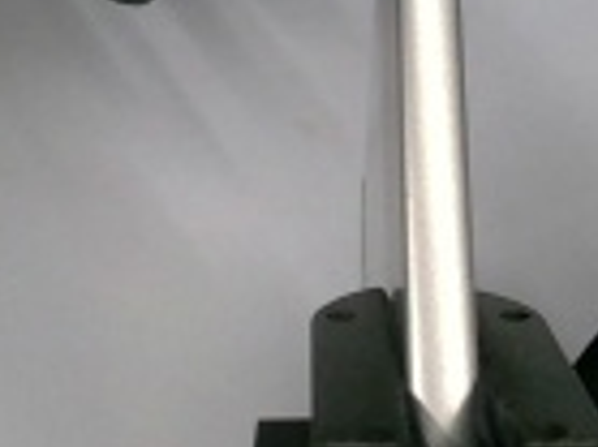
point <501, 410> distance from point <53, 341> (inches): 9.6
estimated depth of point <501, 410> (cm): 8.0
